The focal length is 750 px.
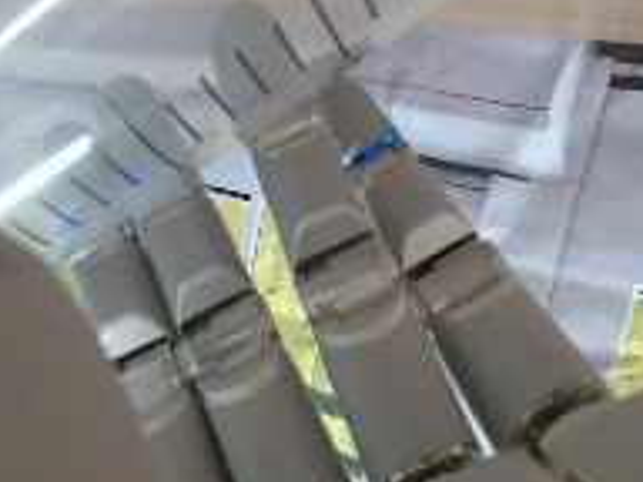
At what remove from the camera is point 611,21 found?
437 mm

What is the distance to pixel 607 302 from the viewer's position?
0.472 meters

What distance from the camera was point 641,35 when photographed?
0.454 metres

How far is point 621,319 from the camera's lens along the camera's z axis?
467 millimetres
